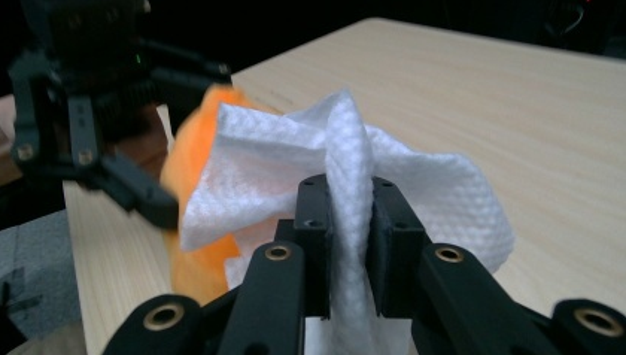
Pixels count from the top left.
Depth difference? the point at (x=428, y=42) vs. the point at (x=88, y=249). 0.230m
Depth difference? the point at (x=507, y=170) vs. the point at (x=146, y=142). 0.072m
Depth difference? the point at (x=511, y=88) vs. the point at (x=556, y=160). 0.097m
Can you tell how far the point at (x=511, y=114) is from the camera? 0.342m
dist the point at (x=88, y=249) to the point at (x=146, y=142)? 0.152m
